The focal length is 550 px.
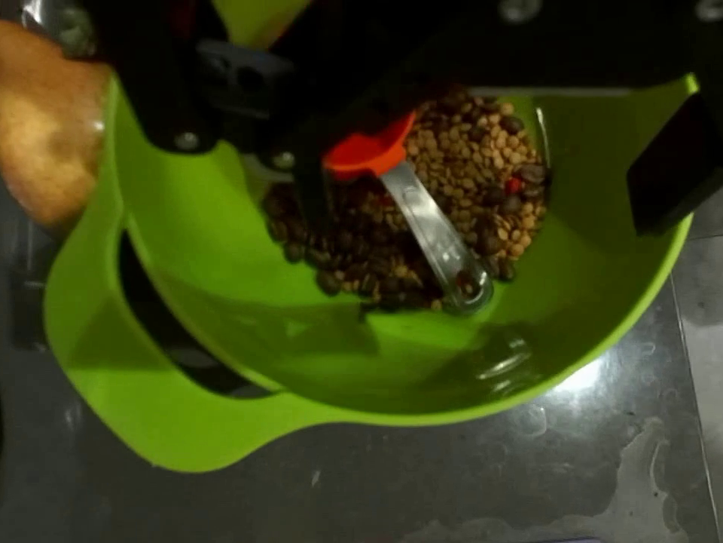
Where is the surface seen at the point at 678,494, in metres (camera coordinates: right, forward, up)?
(0.184, 0.318, -0.129)

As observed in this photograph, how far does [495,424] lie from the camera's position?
0.325 metres

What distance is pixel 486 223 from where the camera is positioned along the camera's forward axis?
0.999 ft

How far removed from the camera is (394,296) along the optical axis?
0.305m

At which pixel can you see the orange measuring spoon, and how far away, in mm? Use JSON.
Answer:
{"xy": [437, 231], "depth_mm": 290}

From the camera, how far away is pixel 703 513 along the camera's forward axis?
0.318 meters

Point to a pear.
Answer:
(44, 120)

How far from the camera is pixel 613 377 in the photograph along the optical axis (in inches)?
12.76

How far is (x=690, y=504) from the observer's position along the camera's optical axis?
31.8cm

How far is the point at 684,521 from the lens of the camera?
31.7cm

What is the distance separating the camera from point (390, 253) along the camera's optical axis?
306 mm
